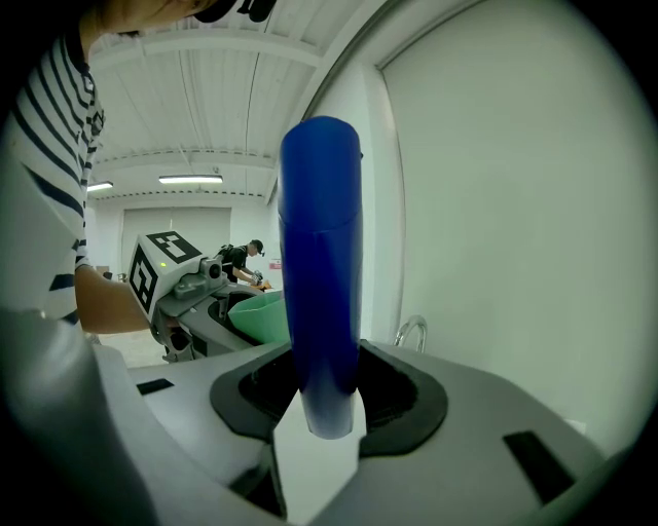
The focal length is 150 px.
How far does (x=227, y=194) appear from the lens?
3.449 metres

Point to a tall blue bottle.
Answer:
[321, 266]

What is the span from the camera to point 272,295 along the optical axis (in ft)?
0.589

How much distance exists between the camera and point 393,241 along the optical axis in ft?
2.142

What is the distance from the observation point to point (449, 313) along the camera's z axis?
46.4 cm

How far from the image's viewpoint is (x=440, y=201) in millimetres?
503

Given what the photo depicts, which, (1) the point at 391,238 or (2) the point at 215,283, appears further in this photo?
(1) the point at 391,238

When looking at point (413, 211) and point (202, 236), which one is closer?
point (413, 211)

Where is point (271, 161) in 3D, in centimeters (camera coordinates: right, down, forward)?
(-97.5, -169.6, 225.6)

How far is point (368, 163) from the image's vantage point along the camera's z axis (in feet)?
2.031

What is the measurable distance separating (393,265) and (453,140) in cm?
58.6

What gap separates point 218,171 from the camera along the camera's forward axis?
236.4cm

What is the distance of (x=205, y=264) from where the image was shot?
153mm

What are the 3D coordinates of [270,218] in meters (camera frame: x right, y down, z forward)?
(-1.492, -1.119, 3.706)

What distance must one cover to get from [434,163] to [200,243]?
4.637 meters

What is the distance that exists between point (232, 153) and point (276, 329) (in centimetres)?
296.5

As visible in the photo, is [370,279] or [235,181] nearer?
[370,279]

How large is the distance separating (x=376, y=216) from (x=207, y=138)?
101.79 inches
